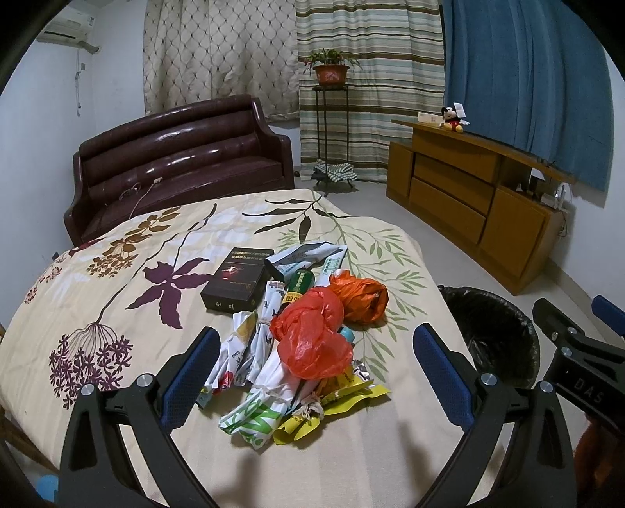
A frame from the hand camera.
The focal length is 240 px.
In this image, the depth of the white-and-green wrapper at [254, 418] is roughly 0.13m.
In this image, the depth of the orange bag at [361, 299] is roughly 0.20m.
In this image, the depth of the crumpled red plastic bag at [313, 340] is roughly 0.14m.
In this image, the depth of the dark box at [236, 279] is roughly 0.24m.
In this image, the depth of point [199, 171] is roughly 1.69m.
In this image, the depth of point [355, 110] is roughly 1.84m.
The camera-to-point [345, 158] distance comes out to 2.06m.
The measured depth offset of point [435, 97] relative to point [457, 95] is 0.26m.
